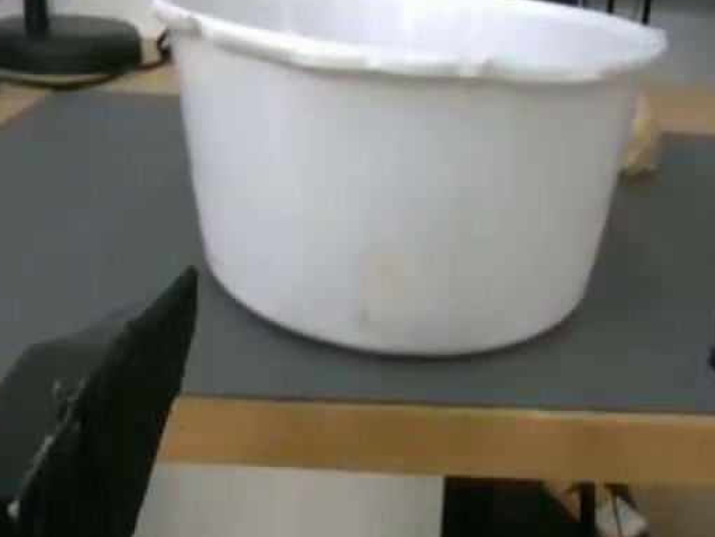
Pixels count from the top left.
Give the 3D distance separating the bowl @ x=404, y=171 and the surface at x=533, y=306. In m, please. 0.076 m
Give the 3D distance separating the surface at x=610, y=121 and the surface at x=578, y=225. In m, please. 0.034 m
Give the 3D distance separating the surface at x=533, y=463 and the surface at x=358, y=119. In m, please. 0.118 m
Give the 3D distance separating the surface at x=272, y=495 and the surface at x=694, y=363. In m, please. 0.882 m
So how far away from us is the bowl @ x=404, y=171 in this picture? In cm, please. 23.4 cm
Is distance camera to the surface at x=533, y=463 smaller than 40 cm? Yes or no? yes
